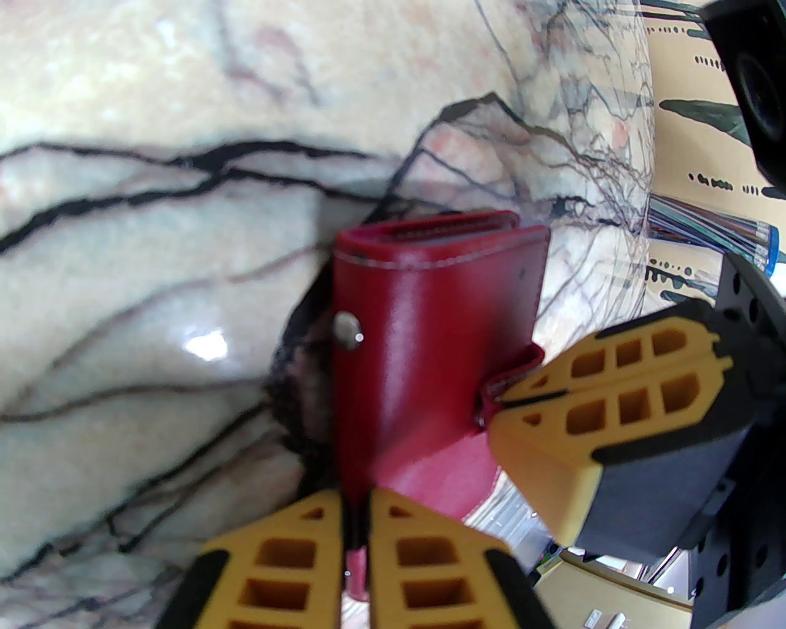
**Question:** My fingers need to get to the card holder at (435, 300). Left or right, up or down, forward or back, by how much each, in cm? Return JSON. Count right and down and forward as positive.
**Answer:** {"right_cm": 2.0, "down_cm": -4.8, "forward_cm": 0.6}

